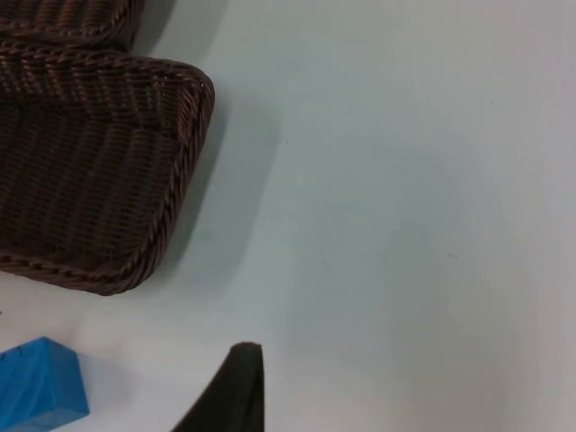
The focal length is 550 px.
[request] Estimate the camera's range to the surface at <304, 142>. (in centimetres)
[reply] 46.9 cm, roughly.
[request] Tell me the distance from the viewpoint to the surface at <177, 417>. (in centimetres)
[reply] I'd say 38.3 cm.
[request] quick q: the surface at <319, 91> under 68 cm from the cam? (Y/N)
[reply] Y
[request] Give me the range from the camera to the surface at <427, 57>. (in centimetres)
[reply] About 49.6 cm from the camera.
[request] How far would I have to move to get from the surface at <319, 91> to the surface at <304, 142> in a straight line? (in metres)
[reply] Around 0.055 m, point to point.
